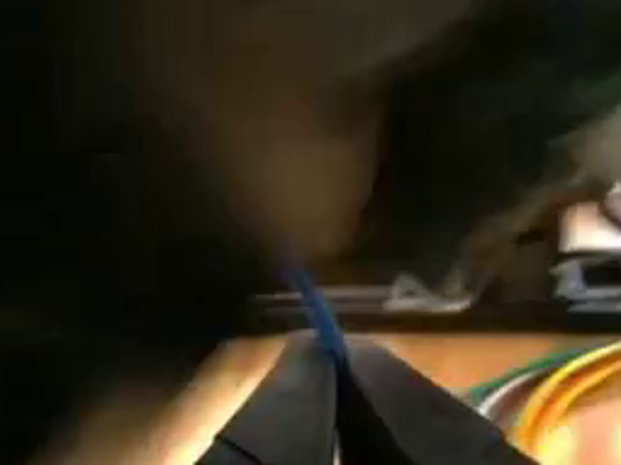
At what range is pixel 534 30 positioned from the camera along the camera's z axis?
0.098 meters

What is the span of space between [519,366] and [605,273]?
89mm

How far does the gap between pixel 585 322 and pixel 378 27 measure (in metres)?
0.465

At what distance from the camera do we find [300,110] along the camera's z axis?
9.5cm

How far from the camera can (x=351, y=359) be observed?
0.320 feet

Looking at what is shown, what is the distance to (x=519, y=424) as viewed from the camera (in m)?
0.445

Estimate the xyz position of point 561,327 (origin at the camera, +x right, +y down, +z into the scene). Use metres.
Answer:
(0.162, 0.062, 0.526)

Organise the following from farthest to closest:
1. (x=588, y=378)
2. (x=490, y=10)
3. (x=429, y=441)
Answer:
(x=588, y=378) > (x=490, y=10) > (x=429, y=441)

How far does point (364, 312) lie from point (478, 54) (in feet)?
1.520

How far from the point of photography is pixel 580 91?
0.343 ft

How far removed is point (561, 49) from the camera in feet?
0.329

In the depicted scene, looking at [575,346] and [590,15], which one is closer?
[590,15]

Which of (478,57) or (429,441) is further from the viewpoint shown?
(478,57)

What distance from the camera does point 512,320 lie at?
53.1 centimetres

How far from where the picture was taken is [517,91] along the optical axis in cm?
10.3

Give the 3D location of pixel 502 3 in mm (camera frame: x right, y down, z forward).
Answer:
(22, -27, 95)

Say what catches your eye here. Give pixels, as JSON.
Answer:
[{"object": "thin blue cord", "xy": [327, 325]}]
